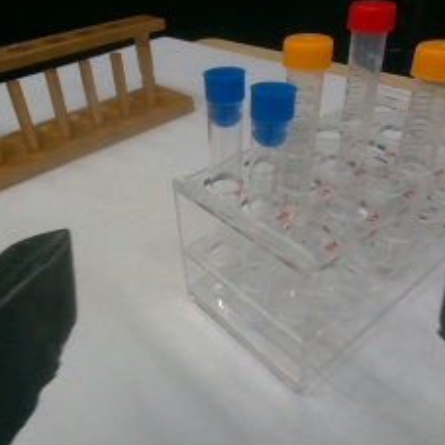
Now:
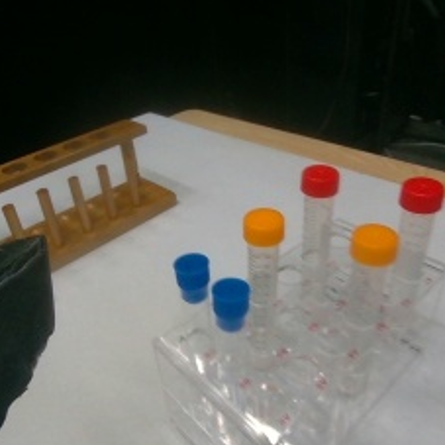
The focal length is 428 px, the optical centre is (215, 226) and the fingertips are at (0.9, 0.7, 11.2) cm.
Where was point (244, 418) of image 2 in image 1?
[284, 241]
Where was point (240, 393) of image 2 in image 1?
[276, 224]
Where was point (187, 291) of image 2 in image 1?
[218, 106]
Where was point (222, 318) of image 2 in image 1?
[261, 124]
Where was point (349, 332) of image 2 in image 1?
[402, 178]
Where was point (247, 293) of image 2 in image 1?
[294, 93]
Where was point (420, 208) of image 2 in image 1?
out of view
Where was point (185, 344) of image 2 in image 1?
[210, 186]
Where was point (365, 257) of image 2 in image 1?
[430, 71]
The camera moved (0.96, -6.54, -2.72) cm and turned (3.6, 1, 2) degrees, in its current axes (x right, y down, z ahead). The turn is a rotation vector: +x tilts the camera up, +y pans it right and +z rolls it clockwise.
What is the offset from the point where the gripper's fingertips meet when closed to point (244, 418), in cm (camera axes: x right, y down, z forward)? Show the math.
Same point in image 1: (284, 241)
Lens distortion: small
Corrected for the turn = (284, 241) rotated by (-3.6, -1, -2) degrees = (278, 266)
Shift in y = 266 - 418 = -152 px
Pixels from centre = 266 - 226 = 40 px
Depth = (focal length * move down - pixels from centre * move ahead) / shift = (428 * (-6.54) - 40 * (-2.72)) / (-152) = (-2799.12 - (-108.8)) / (-152) = -2690.32 / (-152) = 17.7 cm
Right of the camera = (x - centre x) * depth / focal length = (244 - 215) * 17.7 / 428 = 1.2 cm
Down from the camera = (y - centre y) * depth / focal length = (418 - 226) * 17.7 / 428 = 7.9 cm
From the fingertips = (right, down, depth) - fingertips = (1.2, 7.9, 17.7) - (0.9, 0.7, 11.2) = (0.3, 7.2, 6.5) cm
Would closing now pinch that exact spot? no
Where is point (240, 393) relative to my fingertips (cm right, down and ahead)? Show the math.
Same point in image 1: (276, 224)
Lens distortion: small
Corrected for the turn = (276, 224) rotated by (-3.6, -1, -2) degrees = (269, 249)
Shift in y = 249 - 393 = -144 px
Pixels from centre = 249 - 226 = 23 px
Depth = (focal length * move down - pixels from centre * move ahead) / shift = (428 * (-6.54) - 23 * (-2.72)) / (-144) = (-2799.12 - (-62.56)) / (-144) = -2736.56 / (-144) = 19.0 cm
Right of the camera = (x - centre x) * depth / focal length = (240 - 215) * 19.0 / 428 = 1.1 cm
Down from the camera = (y - centre y) * depth / focal length = (393 - 226) * 19.0 / 428 = 7.4 cm
From the fingertips = (right, down, depth) - fingertips = (1.1, 7.4, 19.0) - (0.9, 0.7, 11.2) = (0.2, 6.7, 7.8) cm
Would closing now pinch that exact spot? no
